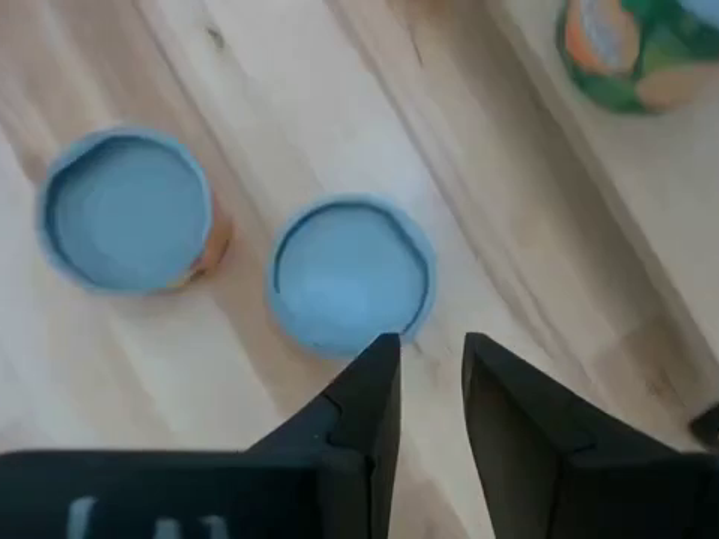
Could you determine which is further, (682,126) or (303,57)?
(303,57)

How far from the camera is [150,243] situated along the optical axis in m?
0.188

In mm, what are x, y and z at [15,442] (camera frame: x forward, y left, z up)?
(211, 146, -73)

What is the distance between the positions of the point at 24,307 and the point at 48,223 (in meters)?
0.058

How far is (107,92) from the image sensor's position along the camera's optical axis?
22.8 centimetres

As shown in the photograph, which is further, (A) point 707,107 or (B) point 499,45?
(B) point 499,45

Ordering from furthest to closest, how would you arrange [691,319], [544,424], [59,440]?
1. [59,440]
2. [691,319]
3. [544,424]

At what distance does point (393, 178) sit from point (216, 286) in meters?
0.094

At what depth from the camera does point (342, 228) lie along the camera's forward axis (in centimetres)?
19.4

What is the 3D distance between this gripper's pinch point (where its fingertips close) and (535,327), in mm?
127

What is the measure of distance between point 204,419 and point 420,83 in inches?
7.18

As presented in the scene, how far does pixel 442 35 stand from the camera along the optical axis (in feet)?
0.763

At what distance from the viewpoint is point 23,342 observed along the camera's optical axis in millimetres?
216

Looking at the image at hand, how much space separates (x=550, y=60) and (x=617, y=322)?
4.74 inches

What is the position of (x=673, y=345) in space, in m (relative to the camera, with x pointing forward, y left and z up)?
(0.217, -0.147, -0.035)

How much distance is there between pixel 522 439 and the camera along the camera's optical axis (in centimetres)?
7.2

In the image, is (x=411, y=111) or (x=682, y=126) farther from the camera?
(x=411, y=111)

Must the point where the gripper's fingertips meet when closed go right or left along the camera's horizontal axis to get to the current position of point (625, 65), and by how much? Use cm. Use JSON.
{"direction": "right", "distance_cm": 7.3}

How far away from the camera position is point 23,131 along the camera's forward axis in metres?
0.226

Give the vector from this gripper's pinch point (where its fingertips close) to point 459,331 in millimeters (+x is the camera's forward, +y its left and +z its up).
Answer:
(109, -29, -9)

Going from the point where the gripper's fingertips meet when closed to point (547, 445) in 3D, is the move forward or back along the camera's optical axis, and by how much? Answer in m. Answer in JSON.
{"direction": "back", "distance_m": 0.045}

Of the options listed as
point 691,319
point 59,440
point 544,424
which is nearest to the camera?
point 544,424

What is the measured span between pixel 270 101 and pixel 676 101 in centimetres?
16.9

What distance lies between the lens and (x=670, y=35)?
0.137 metres

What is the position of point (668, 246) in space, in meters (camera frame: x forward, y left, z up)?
(0.179, -0.119, 0.009)

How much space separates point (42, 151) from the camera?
0.738 ft

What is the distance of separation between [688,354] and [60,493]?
253 millimetres
